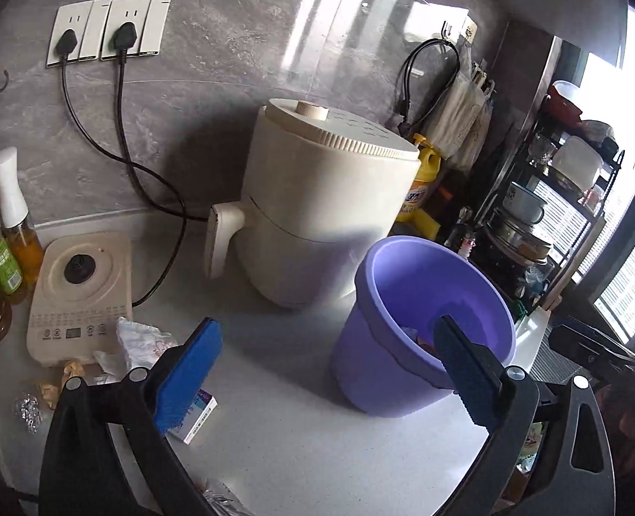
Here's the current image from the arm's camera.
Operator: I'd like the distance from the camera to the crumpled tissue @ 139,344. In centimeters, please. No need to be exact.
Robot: 23 cm.
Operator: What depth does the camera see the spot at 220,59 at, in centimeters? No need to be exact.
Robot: 29 cm.
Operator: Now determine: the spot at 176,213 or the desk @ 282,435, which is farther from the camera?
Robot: The spot at 176,213.
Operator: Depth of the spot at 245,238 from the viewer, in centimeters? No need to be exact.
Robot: 37 cm.
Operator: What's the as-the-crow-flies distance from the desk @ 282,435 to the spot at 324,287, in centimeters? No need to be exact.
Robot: 20 cm.
